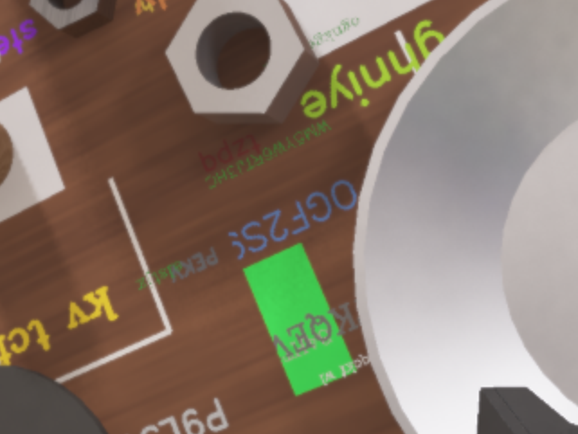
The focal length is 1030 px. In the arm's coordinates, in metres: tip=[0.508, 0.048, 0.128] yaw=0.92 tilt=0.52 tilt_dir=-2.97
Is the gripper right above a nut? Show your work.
Nut: pixel (209, 42)
Going straight down, the gripper lands at: (375, 369)
Offset right in the picture ≈ -0.052 m
Offset up in the picture ≈ 0.100 m
Picture right, in the arm's axes = (cos(yaw), sin(yaw)) = (cos(0.92), sin(0.92)) = (0.606, 0.796)
Picture up, in the arm's axes = (-sin(yaw), cos(yaw)) = (-0.796, 0.606)
Move = offset right × picture right + offset up × picture up = -0.052 × (0.606, 0.796) + 0.100 × (-0.796, 0.606) = (-0.111, 0.019) m
Target = tip + move = (0.508, 0.048) + (-0.111, 0.019) = (0.397, 0.067) m
Distance to move = √((-0.111)² + 0.019²) = 0.113 m
Lined up (within 0.02 m)? 0.113 ≥ 0.02, so no
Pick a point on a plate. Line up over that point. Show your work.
Plate: pixel (557, 206)
Going straight down, the gripper lands at: (375, 369)
Offset right in the picture ≈ 0.048 m
Offset up in the picture ≈ 0.046 m
Picture right, in the arm's axes = (cos(yaw), sin(yaw)) = (cos(0.92), sin(0.92)) = (0.606, 0.796)
Picture up, in the arm's axes = (-sin(yaw), cos(yaw)) = (-0.796, 0.606)
Move = offset right × picture right + offset up × picture up = 0.048 × (0.606, 0.796) + 0.046 × (-0.796, 0.606) = (-0.008, 0.066) m
Target = tip + move = (0.508, 0.048) + (-0.008, 0.066) = (0.500, 0.114) m
Distance to move = √((-0.008)² + 0.066²) = 0.066 m
Lined up to begin with (within 0.02 m)? 0.066 ≥ 0.02, so no
